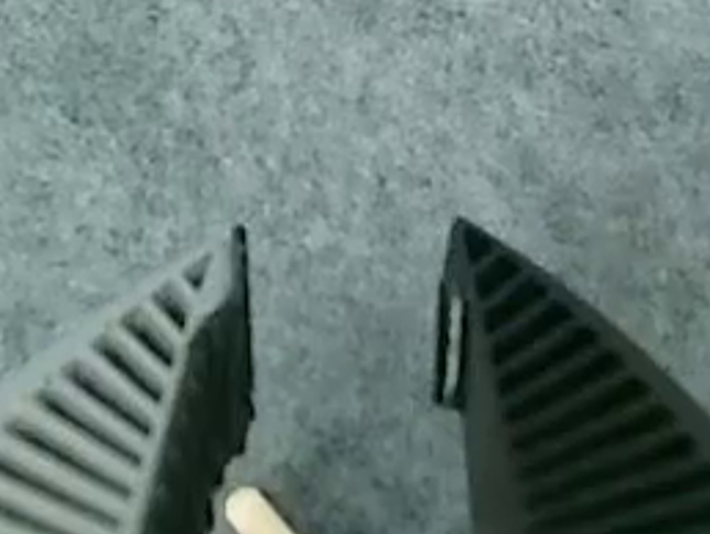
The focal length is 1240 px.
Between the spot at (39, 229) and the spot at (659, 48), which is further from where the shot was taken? My answer is the spot at (659, 48).
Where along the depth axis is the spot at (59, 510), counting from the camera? Looks like 9.5cm.
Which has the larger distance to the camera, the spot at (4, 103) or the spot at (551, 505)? The spot at (4, 103) is deeper.
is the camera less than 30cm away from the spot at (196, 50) yes
